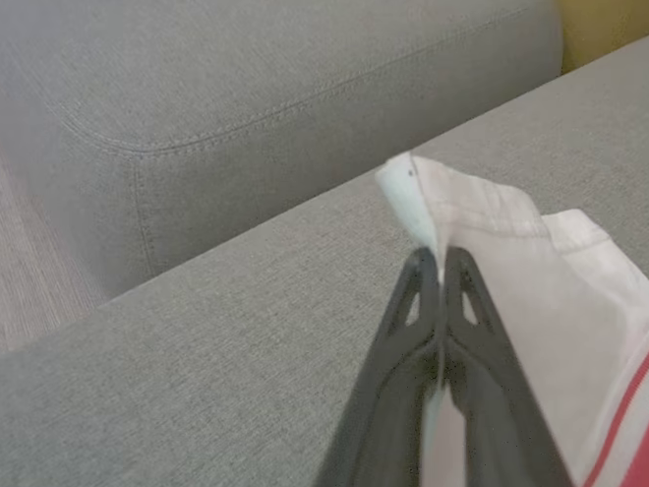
Taking the surface at (67,452) as the closer one, how much farther is the surface at (196,303) in inches? Tell me briefly.

About 1.7in further away.

Depth check: is the surface at (109,207) in front of the surface at (580,25) from the camera's point of view?

yes

Need depth of the surface at (353,31) from the camera. (in inches) Tell me briefly.

I'd say 16.7in.

What distance is the surface at (62,370) from the camera at in inches? Tell me briefly.

That's 8.9in.

Depth to the surface at (481,54), please. (in inches) Tell me briefly.

18.5in from the camera.

Using depth, how far is the surface at (62,370) from the surface at (67,452) in inches? Tell me briefly.

Close to 1.6in.

